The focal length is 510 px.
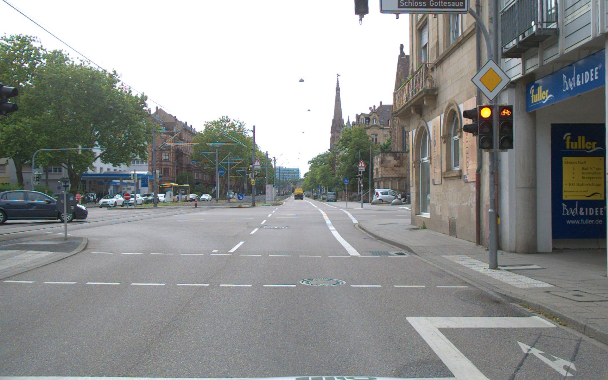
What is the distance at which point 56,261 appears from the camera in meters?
10.3

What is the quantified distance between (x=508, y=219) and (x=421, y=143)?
8866 millimetres

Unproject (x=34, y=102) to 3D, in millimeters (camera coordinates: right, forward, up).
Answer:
(-35787, 66653, 10510)

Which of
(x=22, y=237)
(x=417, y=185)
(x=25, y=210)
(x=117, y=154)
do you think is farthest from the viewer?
(x=117, y=154)

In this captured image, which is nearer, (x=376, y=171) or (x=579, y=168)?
(x=579, y=168)

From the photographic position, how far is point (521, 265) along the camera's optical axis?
33.8 ft

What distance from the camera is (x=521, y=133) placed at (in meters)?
12.2

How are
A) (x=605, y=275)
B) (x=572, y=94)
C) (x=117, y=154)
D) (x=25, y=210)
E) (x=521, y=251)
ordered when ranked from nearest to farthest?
1. (x=605, y=275)
2. (x=572, y=94)
3. (x=521, y=251)
4. (x=25, y=210)
5. (x=117, y=154)

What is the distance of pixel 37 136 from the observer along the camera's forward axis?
64393 mm

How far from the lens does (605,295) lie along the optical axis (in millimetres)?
6966

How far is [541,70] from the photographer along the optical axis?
11998 mm

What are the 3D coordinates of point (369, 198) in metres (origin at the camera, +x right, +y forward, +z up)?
(8.32, 70.15, -1.45)

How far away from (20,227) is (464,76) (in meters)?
18.1

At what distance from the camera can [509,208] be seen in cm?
1237

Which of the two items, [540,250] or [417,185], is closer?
[540,250]

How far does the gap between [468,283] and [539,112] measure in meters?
5.87

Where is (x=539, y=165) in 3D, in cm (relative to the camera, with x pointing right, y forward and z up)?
(555, 1231, 50)

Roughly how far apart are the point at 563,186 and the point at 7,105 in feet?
39.5

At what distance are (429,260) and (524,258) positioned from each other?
2044 millimetres

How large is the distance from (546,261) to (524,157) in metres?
2.62

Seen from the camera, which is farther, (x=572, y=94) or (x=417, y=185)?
(x=417, y=185)

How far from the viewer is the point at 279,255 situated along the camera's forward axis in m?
12.2

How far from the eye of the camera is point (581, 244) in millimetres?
12695
